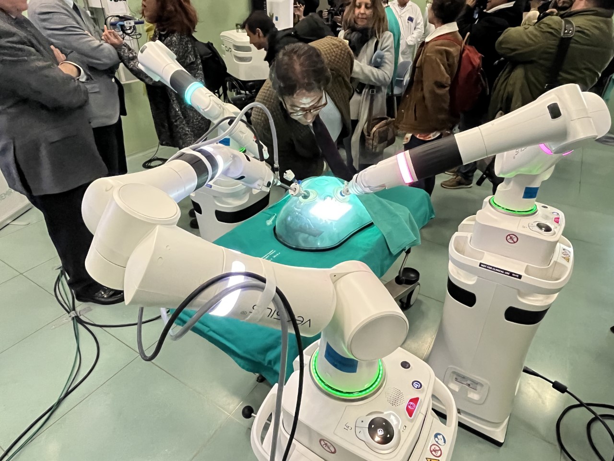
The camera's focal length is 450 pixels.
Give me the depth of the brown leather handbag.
approximately 2.89 metres
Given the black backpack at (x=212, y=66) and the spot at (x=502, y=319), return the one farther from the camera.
the black backpack at (x=212, y=66)
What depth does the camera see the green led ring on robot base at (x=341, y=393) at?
approximately 1.20 metres
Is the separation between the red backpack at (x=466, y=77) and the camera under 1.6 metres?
nope
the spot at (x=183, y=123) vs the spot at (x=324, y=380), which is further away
the spot at (x=183, y=123)
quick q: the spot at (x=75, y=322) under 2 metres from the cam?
nope
